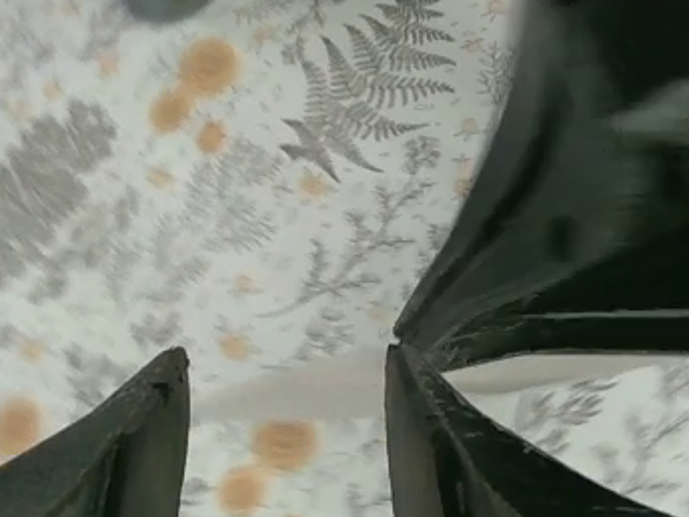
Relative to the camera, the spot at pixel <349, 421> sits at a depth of 0.470 m.
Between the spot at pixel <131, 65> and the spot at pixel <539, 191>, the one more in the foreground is the spot at pixel <539, 191>.
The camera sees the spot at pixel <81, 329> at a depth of 0.512 m.
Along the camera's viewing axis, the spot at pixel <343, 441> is 0.468 m out.
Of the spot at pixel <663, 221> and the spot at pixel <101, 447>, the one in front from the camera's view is the spot at pixel <101, 447>.
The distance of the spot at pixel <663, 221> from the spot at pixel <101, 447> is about 0.093 m.
